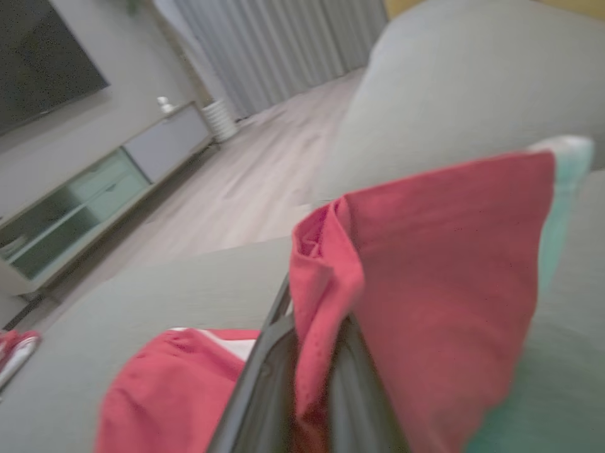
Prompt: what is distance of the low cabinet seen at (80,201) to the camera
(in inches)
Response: The depth of the low cabinet seen at (80,201) is 74 inches.

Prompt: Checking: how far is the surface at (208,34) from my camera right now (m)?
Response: Relative to the camera, the surface at (208,34) sits at a depth of 3.52 meters.

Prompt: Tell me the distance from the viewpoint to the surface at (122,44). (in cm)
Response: The camera is separated from the surface at (122,44) by 273 centimeters.

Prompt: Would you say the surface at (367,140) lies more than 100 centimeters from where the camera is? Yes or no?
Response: No.

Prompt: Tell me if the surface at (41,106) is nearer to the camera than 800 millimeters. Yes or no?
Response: No.

